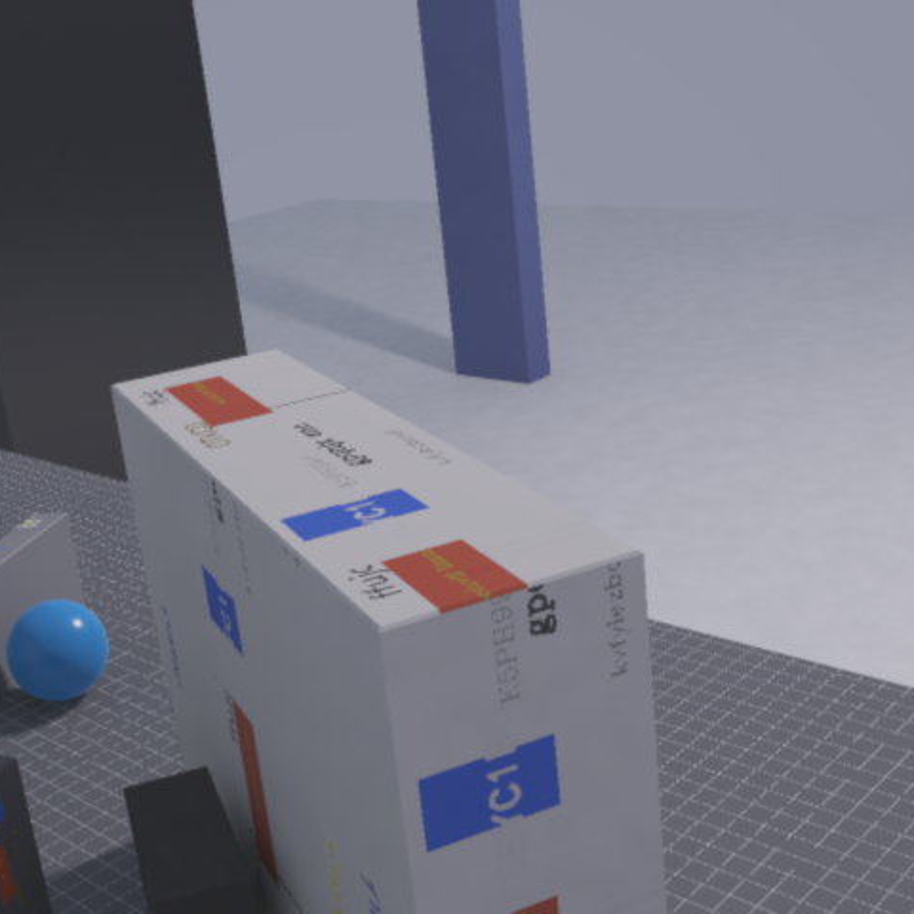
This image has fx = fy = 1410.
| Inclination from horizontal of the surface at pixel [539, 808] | 90° |
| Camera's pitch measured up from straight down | 71° |
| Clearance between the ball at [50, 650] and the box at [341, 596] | 10.9 cm |
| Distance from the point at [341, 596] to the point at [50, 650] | 34.4 cm |
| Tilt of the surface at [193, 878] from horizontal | 1° |
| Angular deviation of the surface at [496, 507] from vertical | 90° |
